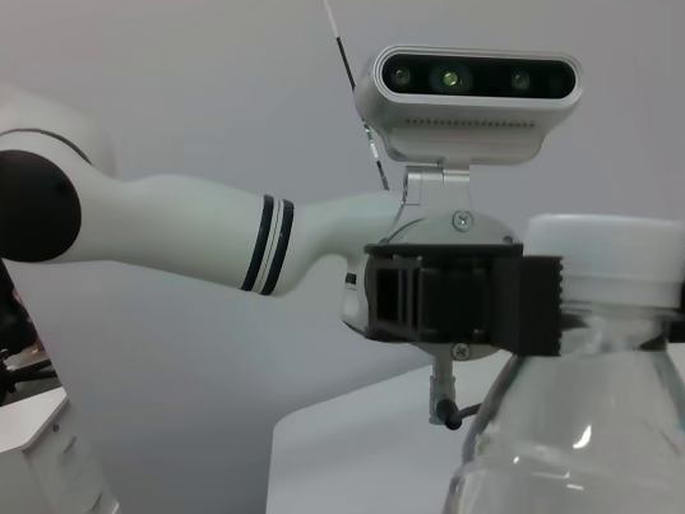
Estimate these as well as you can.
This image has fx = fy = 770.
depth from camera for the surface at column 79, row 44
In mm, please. 770 millimetres
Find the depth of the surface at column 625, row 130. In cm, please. 82.0 centimetres
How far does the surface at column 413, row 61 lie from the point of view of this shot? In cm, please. 32.6 centimetres
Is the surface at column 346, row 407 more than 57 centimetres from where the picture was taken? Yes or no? Yes
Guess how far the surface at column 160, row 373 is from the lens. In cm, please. 85.1 centimetres
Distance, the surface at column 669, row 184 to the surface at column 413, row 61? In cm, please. 60.2 centimetres
